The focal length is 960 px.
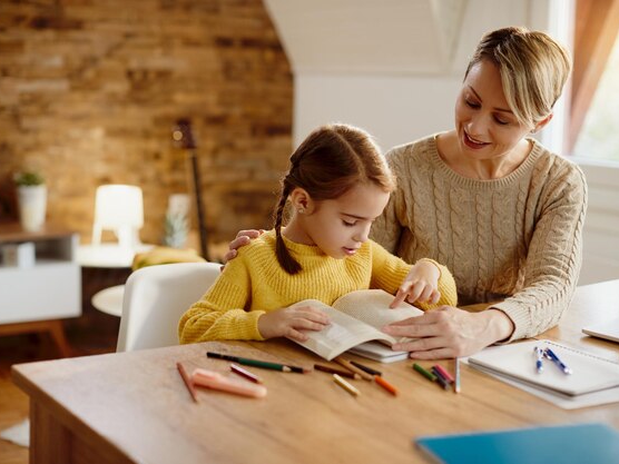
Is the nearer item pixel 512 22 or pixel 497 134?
pixel 497 134

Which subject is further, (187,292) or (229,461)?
(187,292)

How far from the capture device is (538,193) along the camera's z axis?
214 centimetres

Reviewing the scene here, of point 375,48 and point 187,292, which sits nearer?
point 187,292

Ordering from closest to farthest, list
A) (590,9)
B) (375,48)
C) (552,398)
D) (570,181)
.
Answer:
(552,398), (570,181), (590,9), (375,48)

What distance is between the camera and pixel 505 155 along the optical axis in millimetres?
2182

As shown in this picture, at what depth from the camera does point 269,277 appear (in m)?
1.73

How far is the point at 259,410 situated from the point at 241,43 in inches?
143

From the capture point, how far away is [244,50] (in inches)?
188

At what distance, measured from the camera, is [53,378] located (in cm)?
141

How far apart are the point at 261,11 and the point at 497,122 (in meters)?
2.96

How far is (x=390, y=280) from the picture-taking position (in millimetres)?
1908

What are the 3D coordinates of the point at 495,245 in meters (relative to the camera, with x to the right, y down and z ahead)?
(0.42, 0.03, 2.19)

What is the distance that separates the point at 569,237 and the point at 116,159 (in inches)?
114

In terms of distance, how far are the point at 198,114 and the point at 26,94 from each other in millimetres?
846

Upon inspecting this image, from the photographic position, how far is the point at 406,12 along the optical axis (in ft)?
13.0

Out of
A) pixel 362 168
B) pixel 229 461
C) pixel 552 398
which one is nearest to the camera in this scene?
pixel 229 461

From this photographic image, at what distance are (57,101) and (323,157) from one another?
289cm

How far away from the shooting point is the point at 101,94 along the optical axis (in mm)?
4432

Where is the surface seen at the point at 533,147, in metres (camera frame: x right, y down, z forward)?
(0.51, -0.19, 2.21)

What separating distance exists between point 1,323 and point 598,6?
8.64 feet

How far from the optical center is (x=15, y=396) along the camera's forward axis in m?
3.73

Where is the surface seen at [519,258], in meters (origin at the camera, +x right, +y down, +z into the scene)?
(0.48, 0.06, 2.20)
